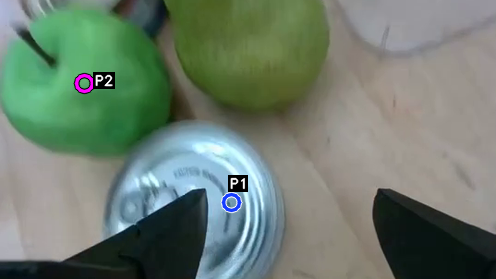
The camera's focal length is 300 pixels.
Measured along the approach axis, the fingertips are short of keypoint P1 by 21 millimetres.
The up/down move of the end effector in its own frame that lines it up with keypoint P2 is 35 millimetres up.
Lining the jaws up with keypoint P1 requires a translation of 23 millimetres to the left and 15 millimetres down.
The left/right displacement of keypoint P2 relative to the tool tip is 91 millimetres to the left.
